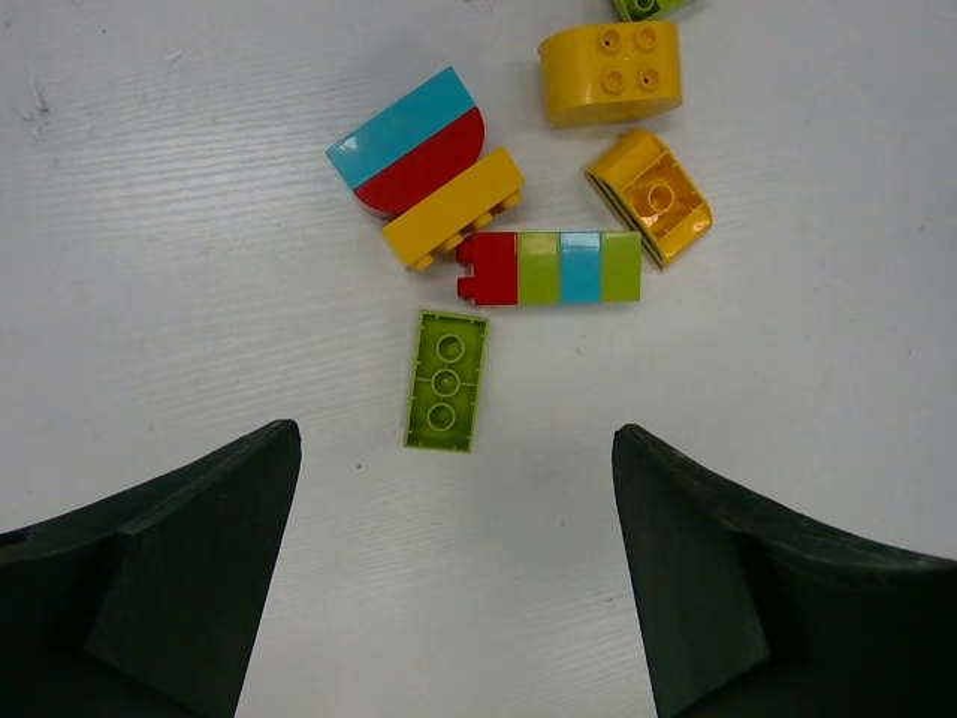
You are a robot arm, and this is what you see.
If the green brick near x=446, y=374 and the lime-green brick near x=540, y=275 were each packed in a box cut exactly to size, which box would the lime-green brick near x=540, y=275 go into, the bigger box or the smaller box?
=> The smaller box
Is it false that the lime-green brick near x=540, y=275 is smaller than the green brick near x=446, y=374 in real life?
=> No
